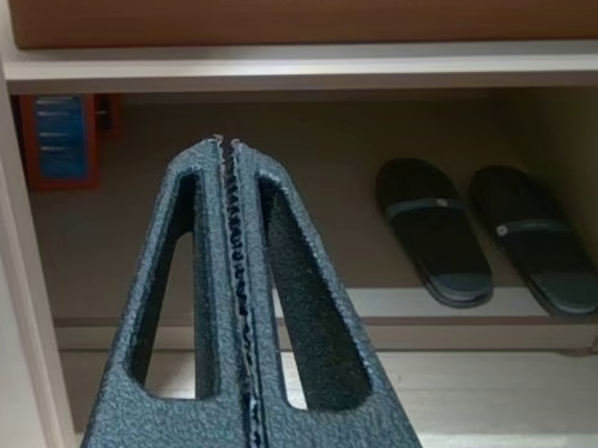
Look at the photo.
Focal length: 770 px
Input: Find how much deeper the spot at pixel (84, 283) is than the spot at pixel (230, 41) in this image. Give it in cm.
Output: Something like 24.5 cm.
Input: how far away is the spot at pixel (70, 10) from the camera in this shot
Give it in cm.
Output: It's roughly 73.4 cm from the lens.
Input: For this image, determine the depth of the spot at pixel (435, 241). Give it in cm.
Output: Roughly 108.7 cm.
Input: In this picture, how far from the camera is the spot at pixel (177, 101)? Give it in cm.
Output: About 130.8 cm.
